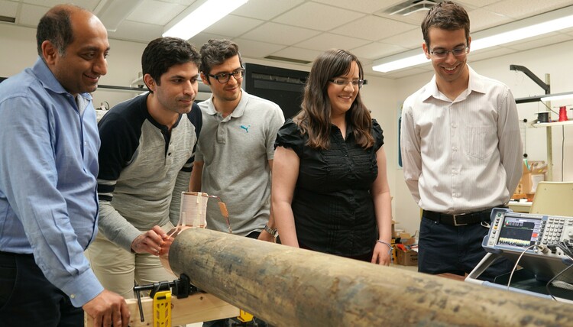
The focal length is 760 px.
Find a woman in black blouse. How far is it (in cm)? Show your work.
Position in the image: (332, 167)
Edge pixels: (326, 51), (337, 254)
Span in pixels = √((337 − 326)² + (254 − 51)²) = 203 px
Real span ≈ 75.7 cm
Distance = focal length × real span / span in pixels = 760 × 75.7 / 203 = 283.4 cm
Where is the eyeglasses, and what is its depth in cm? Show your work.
Position in the image: (453, 51)
Edge pixels: (430, 53), (467, 50)
Span in pixels = √((467 − 430)² + (53 − 50)²) = 37 px
Real span ≈ 13.4 cm
Distance = focal length × real span / span in pixels = 760 × 13.4 / 37 = 275.2 cm
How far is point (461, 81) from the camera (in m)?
2.85
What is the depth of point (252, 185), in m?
2.97
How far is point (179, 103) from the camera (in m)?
2.67
